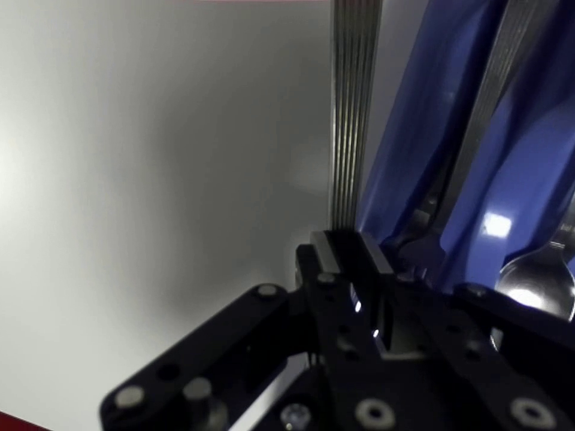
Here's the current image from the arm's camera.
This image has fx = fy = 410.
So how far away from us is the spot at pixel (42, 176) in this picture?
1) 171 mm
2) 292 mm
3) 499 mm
2) 292 mm
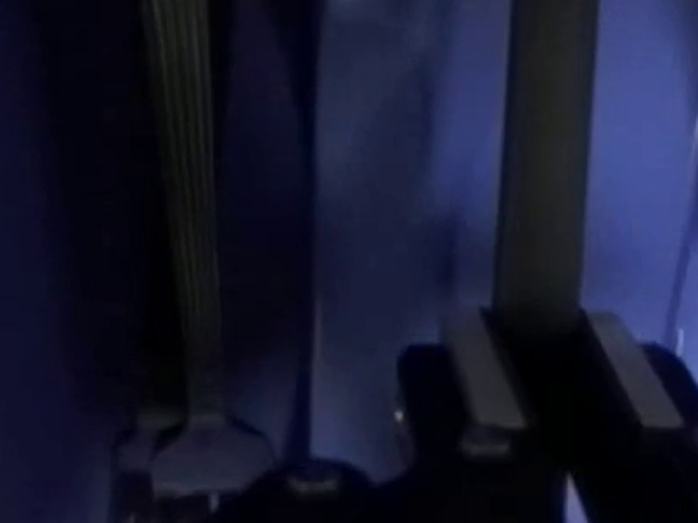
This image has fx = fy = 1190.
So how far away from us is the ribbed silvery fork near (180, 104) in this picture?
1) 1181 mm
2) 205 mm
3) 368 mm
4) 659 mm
2) 205 mm
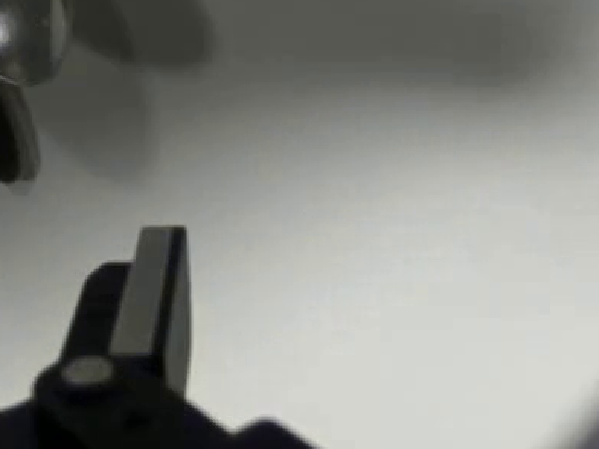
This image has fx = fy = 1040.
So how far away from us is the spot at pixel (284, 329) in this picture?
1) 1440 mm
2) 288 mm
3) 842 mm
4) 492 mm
2) 288 mm
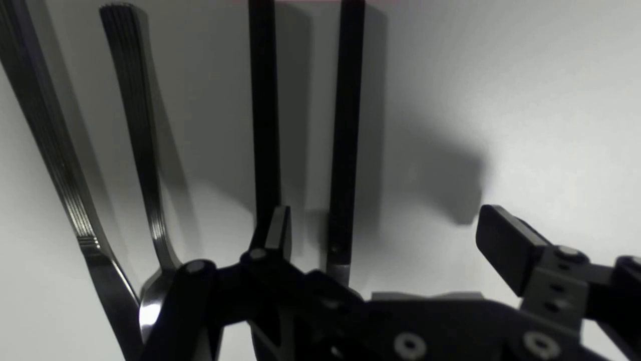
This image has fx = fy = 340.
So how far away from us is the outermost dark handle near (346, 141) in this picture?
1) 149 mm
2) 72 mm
1) 149 mm
